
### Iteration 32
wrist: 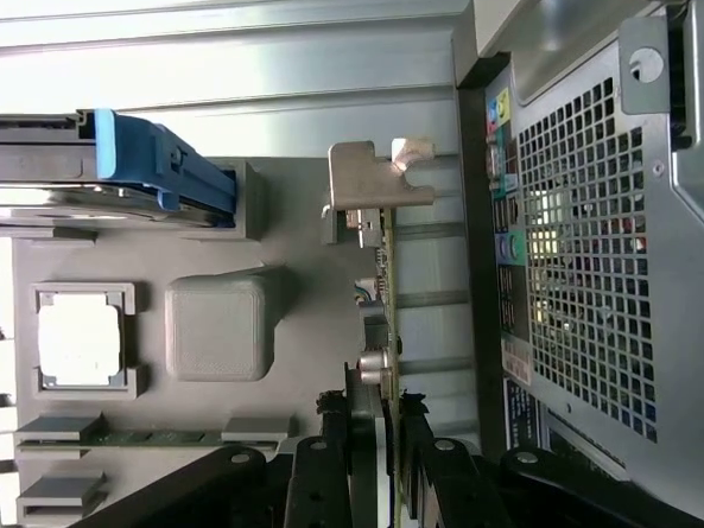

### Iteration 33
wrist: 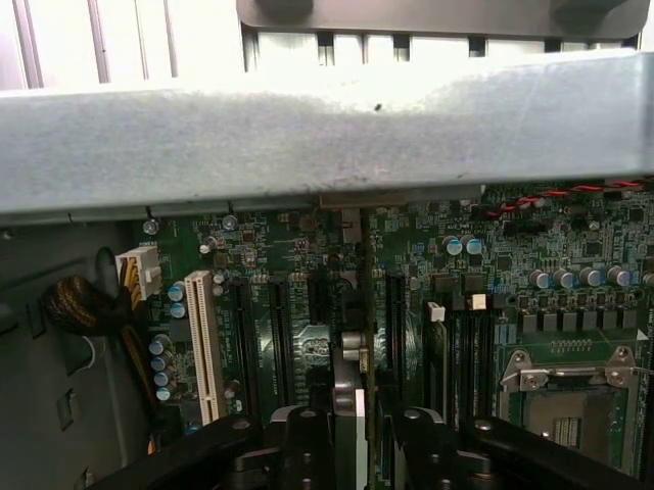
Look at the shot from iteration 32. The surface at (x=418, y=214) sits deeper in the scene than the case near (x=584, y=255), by 11 cm.
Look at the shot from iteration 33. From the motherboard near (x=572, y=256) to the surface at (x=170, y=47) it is 24 cm.
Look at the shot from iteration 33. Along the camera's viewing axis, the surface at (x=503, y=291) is 21 cm out.
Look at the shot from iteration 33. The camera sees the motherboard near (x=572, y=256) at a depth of 21 cm.
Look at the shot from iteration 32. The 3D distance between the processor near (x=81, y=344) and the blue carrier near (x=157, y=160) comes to 17 cm.
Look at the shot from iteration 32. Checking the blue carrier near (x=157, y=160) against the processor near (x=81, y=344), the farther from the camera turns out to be the processor.
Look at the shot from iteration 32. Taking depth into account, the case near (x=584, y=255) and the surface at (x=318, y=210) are 14 cm apart.
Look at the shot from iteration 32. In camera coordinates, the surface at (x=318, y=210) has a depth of 27 cm.
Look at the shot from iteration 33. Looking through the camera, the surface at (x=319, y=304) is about 21 cm away.
